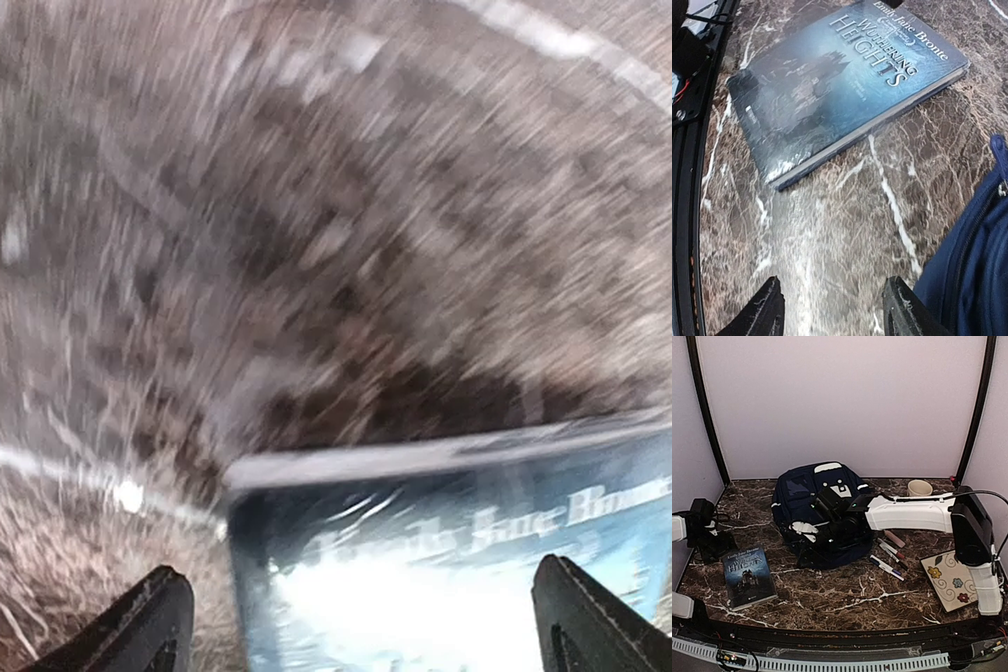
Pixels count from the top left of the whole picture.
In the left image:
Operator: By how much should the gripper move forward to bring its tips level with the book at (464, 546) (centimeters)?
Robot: That'd be 2.0 centimeters.
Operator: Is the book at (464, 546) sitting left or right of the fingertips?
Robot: Easy: right.
